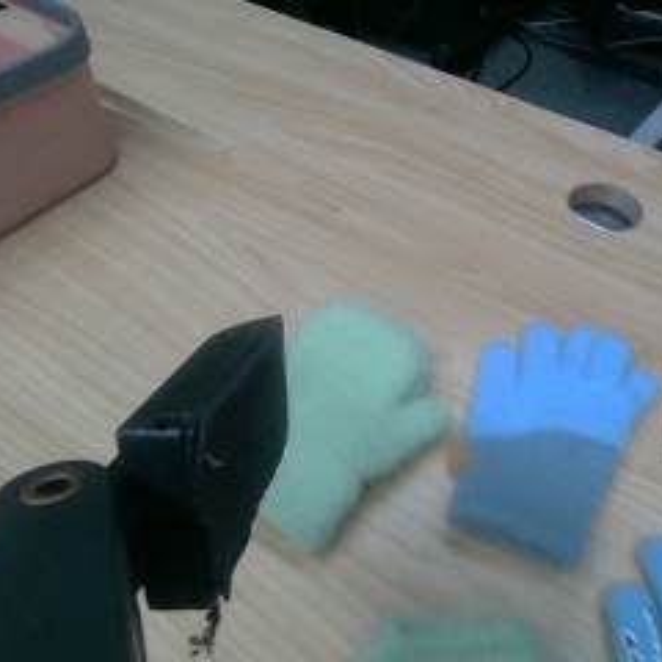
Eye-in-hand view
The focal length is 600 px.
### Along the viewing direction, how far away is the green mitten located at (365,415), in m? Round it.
Its depth is about 0.27 meters.

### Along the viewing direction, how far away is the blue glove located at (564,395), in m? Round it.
Its depth is about 0.29 meters.

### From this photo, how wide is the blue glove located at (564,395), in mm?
That'd be about 69 millimeters.

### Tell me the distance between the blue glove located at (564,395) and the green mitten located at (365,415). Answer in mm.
I'd say 96 millimeters.

